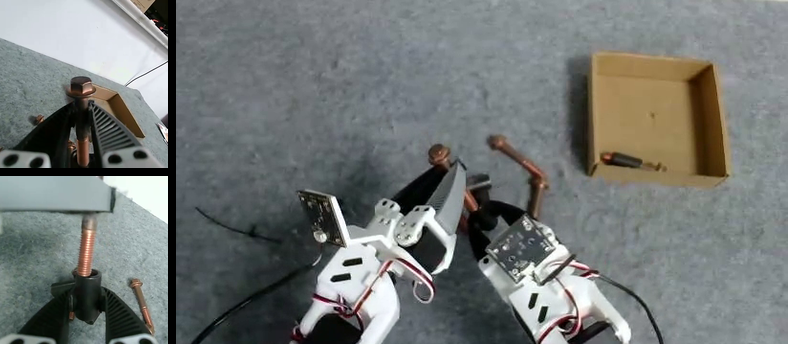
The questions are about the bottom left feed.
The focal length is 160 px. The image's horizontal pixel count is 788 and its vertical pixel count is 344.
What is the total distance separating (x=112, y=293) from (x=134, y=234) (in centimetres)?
25.5

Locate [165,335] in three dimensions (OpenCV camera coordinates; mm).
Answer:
(109, 101, 204)

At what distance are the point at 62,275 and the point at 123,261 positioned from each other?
4.45 inches

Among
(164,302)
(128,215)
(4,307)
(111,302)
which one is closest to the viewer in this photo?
(111,302)

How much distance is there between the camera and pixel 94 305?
0.392 feet

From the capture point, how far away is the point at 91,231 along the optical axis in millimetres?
108

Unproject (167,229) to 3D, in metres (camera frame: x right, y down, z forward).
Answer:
(0.215, -0.079, 0.393)

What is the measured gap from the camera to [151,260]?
298 mm

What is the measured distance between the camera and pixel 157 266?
0.953 feet

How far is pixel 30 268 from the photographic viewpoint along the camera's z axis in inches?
8.85

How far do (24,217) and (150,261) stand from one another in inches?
9.65

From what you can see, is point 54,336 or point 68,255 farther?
point 68,255

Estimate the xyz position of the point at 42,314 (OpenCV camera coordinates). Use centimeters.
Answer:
(-2.4, 3.2, 9.3)

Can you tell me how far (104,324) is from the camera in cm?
19.5

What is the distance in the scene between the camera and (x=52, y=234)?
0.916 ft

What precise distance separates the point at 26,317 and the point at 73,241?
0.471 feet

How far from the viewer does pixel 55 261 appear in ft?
0.79

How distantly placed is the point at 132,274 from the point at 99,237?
0.319 ft

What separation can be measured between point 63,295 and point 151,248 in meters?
0.26

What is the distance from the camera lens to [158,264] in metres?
0.29

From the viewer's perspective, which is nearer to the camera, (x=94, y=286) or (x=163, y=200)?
(x=94, y=286)

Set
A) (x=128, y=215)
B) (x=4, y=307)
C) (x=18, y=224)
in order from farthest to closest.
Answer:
(x=128, y=215) → (x=18, y=224) → (x=4, y=307)

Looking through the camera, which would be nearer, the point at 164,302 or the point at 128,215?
the point at 164,302
